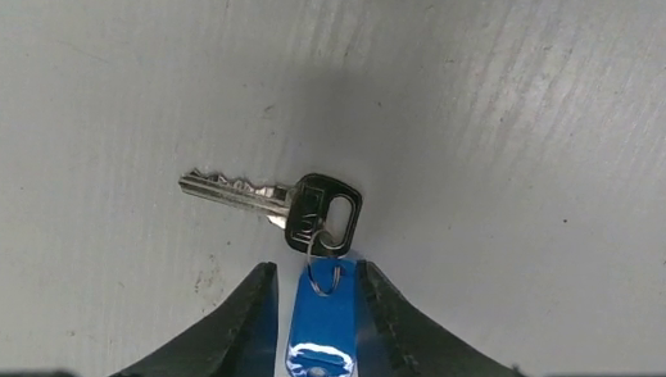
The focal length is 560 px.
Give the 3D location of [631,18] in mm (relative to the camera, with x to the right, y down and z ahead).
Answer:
(73, -41, 137)

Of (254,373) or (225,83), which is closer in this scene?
(254,373)

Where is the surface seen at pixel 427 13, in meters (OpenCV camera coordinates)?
(0.024, -0.044, 0.142)

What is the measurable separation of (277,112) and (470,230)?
2.51 inches

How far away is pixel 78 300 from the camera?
0.594 ft

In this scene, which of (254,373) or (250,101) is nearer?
(254,373)

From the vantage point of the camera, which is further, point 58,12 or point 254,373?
point 58,12

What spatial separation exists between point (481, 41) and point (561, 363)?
10.0cm

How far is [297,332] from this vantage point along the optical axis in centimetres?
14.4

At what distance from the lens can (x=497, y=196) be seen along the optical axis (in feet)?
0.508

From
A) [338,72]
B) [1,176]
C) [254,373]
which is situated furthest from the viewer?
[1,176]

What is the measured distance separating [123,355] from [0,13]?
0.114m

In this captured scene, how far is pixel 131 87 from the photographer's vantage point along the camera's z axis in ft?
0.512

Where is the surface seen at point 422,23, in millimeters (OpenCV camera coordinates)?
(23, -42, 143)

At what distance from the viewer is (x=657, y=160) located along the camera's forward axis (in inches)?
5.79

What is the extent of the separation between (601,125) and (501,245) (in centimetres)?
4.2

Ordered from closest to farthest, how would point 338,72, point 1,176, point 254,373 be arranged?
point 254,373
point 338,72
point 1,176

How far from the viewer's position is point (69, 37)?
0.503ft

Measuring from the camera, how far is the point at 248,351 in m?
0.087

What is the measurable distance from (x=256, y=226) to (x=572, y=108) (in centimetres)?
9.3

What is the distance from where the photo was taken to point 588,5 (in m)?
0.137

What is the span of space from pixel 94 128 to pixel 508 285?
0.427ft

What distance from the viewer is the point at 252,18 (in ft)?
0.481
